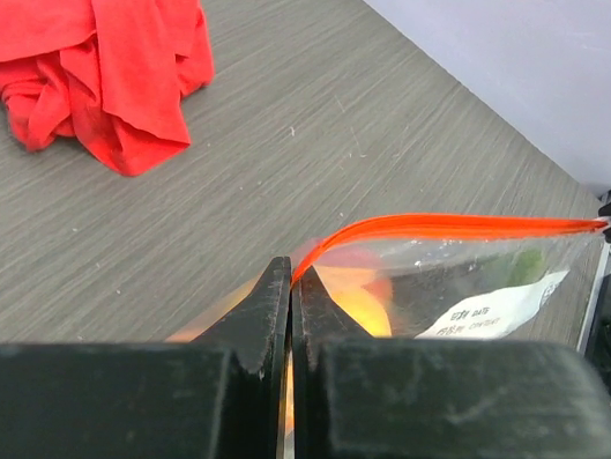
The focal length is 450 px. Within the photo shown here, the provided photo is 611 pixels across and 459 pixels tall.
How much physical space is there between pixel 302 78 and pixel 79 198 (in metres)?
0.310

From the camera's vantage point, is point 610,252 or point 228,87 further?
point 610,252

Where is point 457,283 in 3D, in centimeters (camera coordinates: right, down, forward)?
(8.4, 3.0, 25.3)

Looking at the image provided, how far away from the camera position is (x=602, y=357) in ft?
1.662

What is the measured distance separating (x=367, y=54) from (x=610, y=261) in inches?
17.26

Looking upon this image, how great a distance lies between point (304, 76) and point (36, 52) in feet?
1.007

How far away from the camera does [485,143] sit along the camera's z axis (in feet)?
2.112

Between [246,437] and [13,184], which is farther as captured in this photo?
[13,184]

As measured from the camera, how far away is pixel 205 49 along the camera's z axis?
45.5cm

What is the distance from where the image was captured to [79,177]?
38.1cm

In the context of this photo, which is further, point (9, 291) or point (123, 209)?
point (123, 209)

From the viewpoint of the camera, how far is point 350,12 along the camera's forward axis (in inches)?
26.83

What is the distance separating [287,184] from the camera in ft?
1.529

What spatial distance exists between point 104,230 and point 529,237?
313mm

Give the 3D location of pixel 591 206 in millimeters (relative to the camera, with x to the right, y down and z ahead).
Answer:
(423, -34, 671)

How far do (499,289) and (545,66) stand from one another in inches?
21.81

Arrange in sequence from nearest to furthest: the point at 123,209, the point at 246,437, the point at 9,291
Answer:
the point at 246,437 → the point at 9,291 → the point at 123,209

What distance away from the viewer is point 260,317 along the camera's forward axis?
0.094 metres

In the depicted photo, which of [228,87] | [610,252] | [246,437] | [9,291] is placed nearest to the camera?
[246,437]

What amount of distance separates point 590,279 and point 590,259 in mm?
35

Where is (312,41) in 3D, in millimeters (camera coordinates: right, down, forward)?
(9, -256, 606)

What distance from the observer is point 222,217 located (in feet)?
1.368

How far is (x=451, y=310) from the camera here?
24.9 centimetres
